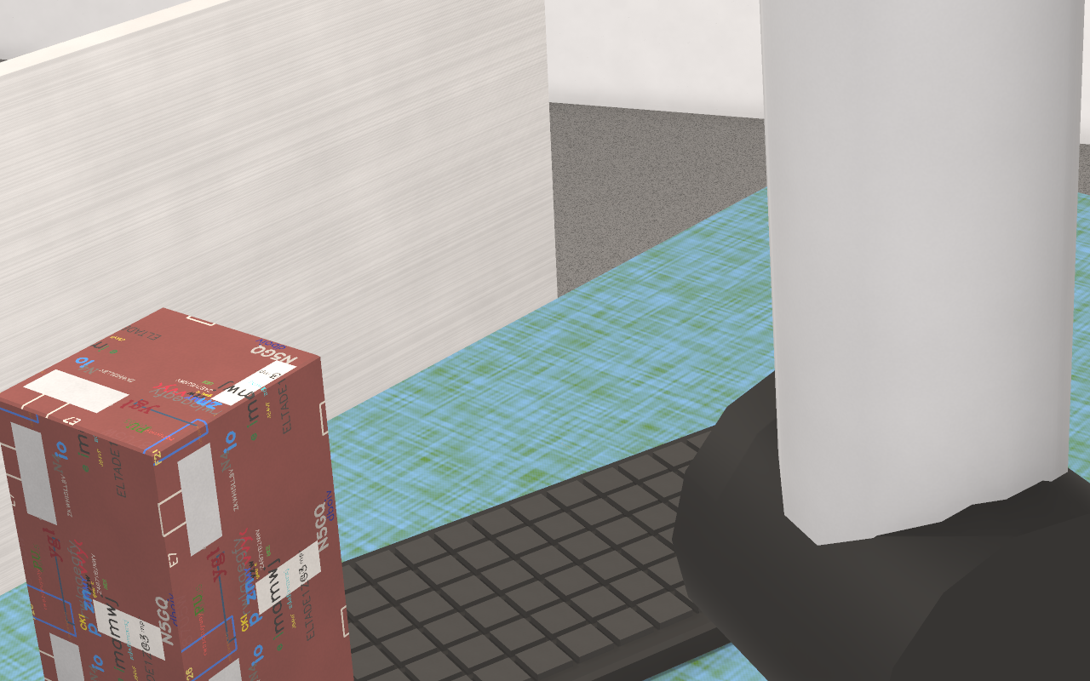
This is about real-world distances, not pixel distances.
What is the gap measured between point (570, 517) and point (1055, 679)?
34.5cm

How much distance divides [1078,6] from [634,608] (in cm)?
37.9

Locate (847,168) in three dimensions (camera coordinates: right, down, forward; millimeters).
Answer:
(74, -42, 493)

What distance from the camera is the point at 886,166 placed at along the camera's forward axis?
1.601ft

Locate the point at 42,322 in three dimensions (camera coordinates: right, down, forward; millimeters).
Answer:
(-294, -11, 1184)

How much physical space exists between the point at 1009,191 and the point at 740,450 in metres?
0.135

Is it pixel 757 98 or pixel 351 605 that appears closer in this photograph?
pixel 351 605

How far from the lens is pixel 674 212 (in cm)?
272.7

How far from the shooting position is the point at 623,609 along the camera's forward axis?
2.644 ft

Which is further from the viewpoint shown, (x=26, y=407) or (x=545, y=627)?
(x=545, y=627)

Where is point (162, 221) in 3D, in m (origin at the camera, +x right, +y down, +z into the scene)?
(-0.233, -0.072, 1.233)

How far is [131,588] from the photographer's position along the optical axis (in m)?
0.607

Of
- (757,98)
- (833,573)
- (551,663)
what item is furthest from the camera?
(757,98)

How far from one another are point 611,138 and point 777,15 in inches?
98.44

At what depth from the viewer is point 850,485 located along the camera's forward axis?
53.7cm

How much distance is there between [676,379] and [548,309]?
10.7 centimetres

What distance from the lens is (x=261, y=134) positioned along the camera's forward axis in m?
1.276

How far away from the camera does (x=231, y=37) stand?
1236 mm

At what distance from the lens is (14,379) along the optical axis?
118.0 centimetres

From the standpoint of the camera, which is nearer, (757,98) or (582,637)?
(582,637)

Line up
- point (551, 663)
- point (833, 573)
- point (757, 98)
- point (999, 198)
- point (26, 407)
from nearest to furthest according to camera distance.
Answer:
point (999, 198)
point (833, 573)
point (26, 407)
point (551, 663)
point (757, 98)

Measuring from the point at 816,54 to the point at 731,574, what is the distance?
17.0 centimetres

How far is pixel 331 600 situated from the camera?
0.661m
